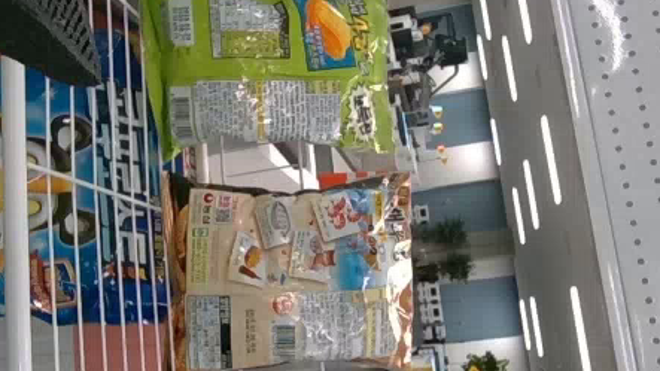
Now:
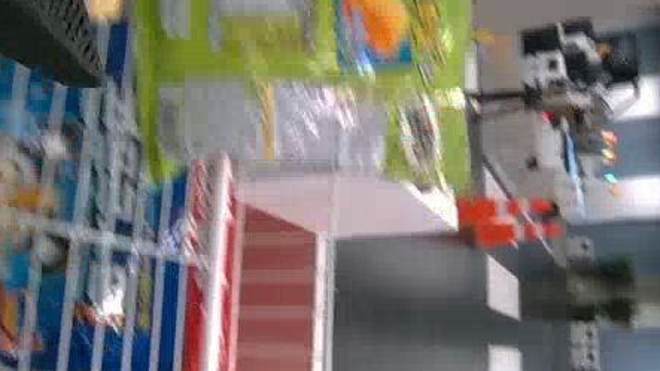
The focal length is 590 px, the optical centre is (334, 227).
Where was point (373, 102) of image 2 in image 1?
[331, 93]
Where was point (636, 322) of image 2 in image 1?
[471, 275]
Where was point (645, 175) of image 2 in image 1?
[469, 142]
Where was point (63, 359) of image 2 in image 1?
[101, 309]
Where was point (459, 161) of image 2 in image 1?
[387, 132]
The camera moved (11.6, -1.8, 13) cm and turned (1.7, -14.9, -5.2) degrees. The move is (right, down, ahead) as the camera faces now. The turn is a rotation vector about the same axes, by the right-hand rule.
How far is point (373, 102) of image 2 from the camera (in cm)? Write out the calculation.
Same point in image 1: (331, 93)
Lens distortion: small
Without the rotation = (331, 93) rotated by (-1.7, 14.9, 5.2) degrees = (499, 114)
Disparity in x = 499 − 373 = 126 px
Pixels from centre = 499 − 334 = 165 px
Depth = (focal length × move right − pixels from centre × move ahead) ÷ disparity = (590 × 11.6 − 165 × 13) ÷ 126 = (6844 − 2145) ÷ 126 = 4699 ÷ 126 = 37.3 cm
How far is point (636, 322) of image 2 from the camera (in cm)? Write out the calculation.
Same point in image 1: (471, 275)
Lens distortion: small
Without the rotation = (471, 275) rotated by (-1.7, 14.9, 5.2) degrees = (641, 320)
Disparity in x = 641 − 636 = 5 px, too small to triangulate
Depth by eye ≈ 645.5 cm
